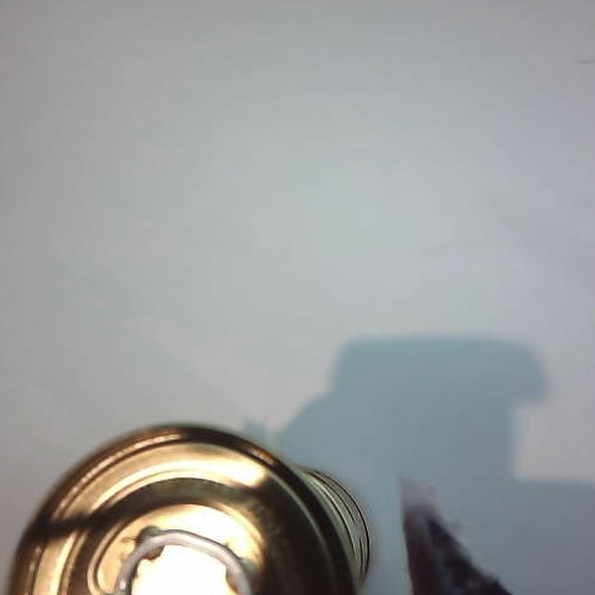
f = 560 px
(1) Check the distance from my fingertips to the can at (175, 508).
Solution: Roughly 4 mm.
